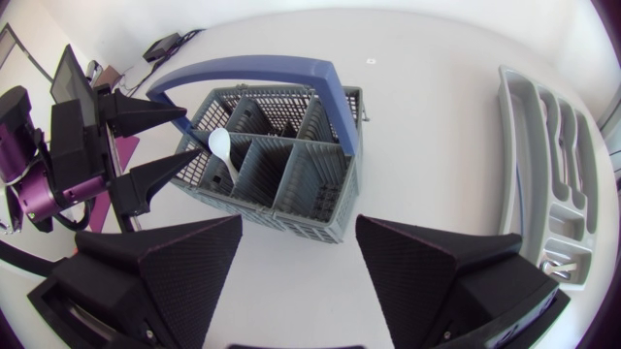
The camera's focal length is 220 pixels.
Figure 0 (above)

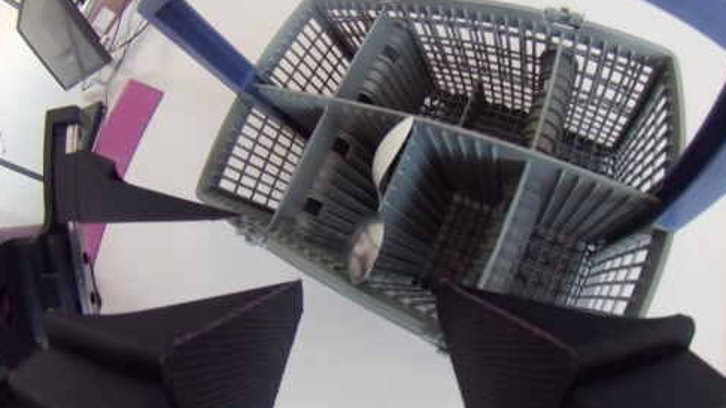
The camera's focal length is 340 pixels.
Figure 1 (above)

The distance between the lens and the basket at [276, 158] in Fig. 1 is 238mm.
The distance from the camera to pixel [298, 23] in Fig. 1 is 196mm.
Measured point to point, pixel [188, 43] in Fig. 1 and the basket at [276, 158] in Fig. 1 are 113mm apart.
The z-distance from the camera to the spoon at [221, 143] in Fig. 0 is 237mm.
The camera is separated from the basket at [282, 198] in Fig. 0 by 213mm.
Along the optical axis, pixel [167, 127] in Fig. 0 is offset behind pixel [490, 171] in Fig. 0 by 261mm.
